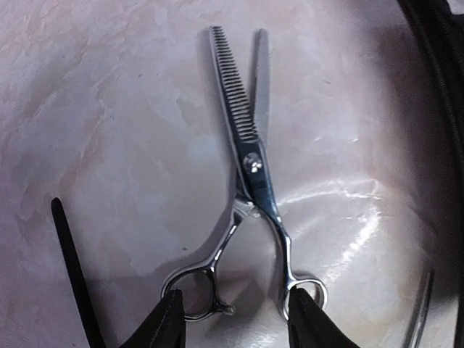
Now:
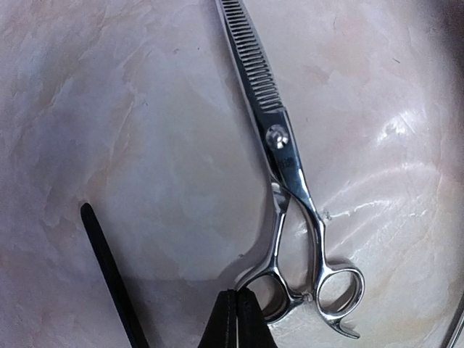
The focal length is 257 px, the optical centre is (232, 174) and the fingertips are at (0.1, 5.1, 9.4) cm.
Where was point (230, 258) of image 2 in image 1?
[174, 251]
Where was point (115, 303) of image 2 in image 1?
[75, 294]
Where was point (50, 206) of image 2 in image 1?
[25, 201]
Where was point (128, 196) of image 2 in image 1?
[92, 193]
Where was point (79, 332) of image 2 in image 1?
[40, 325]
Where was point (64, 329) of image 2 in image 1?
[26, 322]
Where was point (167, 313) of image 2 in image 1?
[119, 304]
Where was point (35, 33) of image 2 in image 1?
[28, 52]
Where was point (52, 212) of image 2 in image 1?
[26, 207]
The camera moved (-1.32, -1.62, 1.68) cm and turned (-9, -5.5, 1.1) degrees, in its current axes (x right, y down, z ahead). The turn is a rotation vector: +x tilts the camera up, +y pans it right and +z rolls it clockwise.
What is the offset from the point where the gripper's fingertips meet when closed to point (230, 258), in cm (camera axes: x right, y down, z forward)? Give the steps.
In image 1: (174, 251)
Lens distortion: small
With the camera's turn undone = (174, 251) rotated by (9, 5.5, -1.1) degrees = (202, 209)
Parallax in y = 209 − 258 = -49 px
Pixels from centre = 209 − 174 = 35 px
Depth = (focal length × move down − pixels from centre × move ahead) ÷ parallax = (257 × (-1.62) − 35 × 1.68) ÷ (-49) = (-416.34 − 58.8) ÷ (-49) = -475.14 ÷ (-49) = 9.7 cm
Right of the camera = (x − centre x) × depth ÷ focal length = (230 − 232) × 9.7 ÷ 257 = -0.1 cm
Down from the camera = (y − centre y) × depth ÷ focal length = (258 − 174) × 9.7 ÷ 257 = 3.2 cm
From the fingertips = (right, down, depth) − fingertips = (-0.1, 3.2, 9.7) − (0.1, 5.1, 9.4) = (-0.2, -1.9, 0.3) cm
Between the fingers? maybe
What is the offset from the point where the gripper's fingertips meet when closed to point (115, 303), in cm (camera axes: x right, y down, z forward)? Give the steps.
In image 1: (75, 294)
Lens distortion: significant, but it mostly cancels in the depth
With the camera's turn undone = (75, 294) rotated by (9, 5.5, -1.1) degrees = (116, 246)
Parallax in y = 246 − 303 = -57 px
Pixels from centre = 246 − 174 = 72 px
Depth = (focal length × move down − pixels from centre × move ahead) ÷ parallax = (257 × (-1.62) − 72 × 1.68) ÷ (-57) = (-416.34 − 120.96) ÷ (-57) = -537.3 ÷ (-57) = 9.4 cm
Right of the camera ≈ -5.1 cm
Down from the camera ≈ 5.6 cm
From the fingertips = (right, down, depth) − fingertips = (-5.1, 5.6, 9.4) − (0.1, 5.1, 9.4) = (-5.2, 0.5, 0.0) cm
Between the fingers? no
